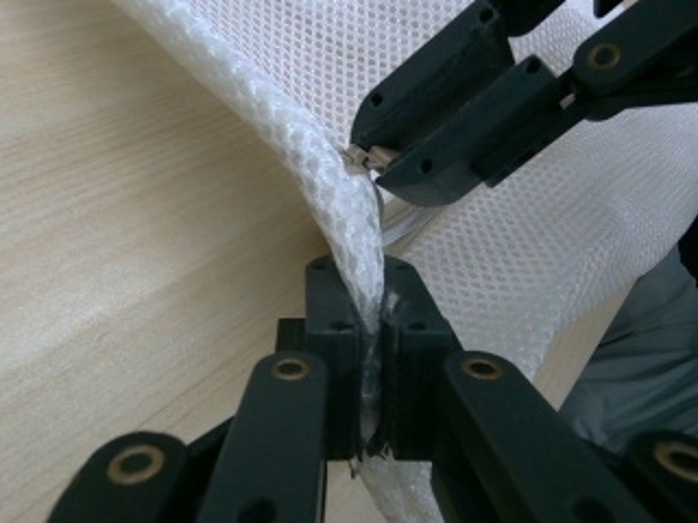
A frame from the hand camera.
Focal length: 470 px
depth at the point at (x=125, y=181) = 0.137 m
greater camera distance (the point at (x=11, y=42), the point at (x=254, y=42)) = the point at (x=254, y=42)
3D dist the point at (x=125, y=181) to the point at (x=53, y=103) = 0.032 m
further back: the point at (x=53, y=103) or the point at (x=339, y=426) = the point at (x=53, y=103)
camera-to-point at (x=103, y=175) distance = 0.135 m
3D distance between the point at (x=223, y=186) and the point at (x=339, y=426) = 0.098 m
